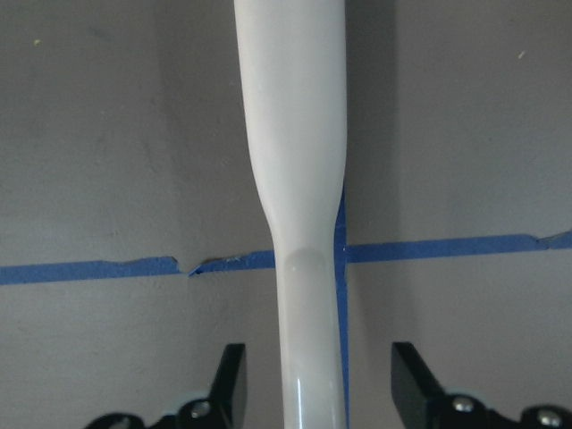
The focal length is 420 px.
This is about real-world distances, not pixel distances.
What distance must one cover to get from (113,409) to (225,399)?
0.16 metres

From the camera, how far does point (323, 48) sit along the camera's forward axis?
14.7cm

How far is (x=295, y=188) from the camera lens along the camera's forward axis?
156 mm

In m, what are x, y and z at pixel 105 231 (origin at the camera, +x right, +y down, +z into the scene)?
(-0.093, 0.008, 0.212)

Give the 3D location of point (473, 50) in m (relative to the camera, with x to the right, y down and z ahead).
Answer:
(0.089, -0.079, 0.199)

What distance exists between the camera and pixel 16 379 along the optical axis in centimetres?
23.0

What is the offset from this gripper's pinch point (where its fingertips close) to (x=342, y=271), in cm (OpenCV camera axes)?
(1.7, -2.8, 6.1)

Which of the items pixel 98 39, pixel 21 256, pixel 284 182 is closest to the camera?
pixel 284 182

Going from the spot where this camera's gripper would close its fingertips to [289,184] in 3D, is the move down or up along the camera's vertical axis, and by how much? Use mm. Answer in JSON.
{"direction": "up", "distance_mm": 70}

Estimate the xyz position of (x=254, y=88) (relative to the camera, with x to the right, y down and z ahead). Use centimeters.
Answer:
(-1.2, -4.6, 15.1)

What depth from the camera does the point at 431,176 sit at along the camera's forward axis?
0.695 ft

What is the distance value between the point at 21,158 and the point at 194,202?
0.283 feet

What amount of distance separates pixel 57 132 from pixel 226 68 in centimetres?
8.8

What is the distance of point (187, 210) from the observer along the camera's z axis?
21.1cm

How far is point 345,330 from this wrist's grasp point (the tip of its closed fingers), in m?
0.07

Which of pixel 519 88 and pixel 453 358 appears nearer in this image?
pixel 519 88

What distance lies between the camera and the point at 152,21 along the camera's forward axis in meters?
0.19

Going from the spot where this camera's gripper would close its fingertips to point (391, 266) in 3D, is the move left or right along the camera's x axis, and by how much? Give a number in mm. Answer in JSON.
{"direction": "right", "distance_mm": 43}

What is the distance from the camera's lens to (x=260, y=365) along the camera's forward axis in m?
0.23

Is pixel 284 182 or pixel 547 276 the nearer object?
pixel 284 182

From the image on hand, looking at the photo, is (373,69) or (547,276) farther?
(547,276)

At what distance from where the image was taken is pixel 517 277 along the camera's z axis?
226 millimetres

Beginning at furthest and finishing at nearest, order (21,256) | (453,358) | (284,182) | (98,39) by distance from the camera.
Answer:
(453,358), (21,256), (98,39), (284,182)

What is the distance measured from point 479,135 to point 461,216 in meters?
0.04

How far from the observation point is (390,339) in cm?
23.2

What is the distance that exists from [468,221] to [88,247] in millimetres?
198

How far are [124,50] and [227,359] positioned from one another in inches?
5.80
